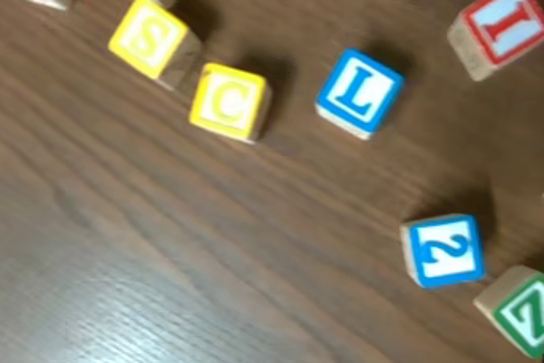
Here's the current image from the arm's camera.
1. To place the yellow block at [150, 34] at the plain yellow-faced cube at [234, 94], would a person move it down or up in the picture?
Down.
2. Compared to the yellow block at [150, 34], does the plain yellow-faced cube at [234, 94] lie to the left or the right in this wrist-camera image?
Right.
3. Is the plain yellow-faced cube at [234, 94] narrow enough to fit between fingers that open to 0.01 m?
No.
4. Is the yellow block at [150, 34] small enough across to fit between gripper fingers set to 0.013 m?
No.
